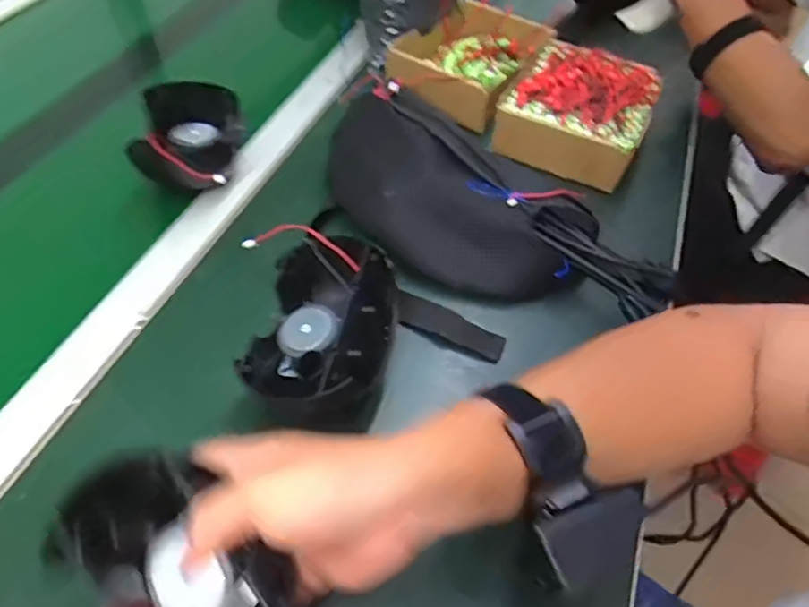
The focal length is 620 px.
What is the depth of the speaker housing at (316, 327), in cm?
44.4
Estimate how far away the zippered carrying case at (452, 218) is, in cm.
54.2
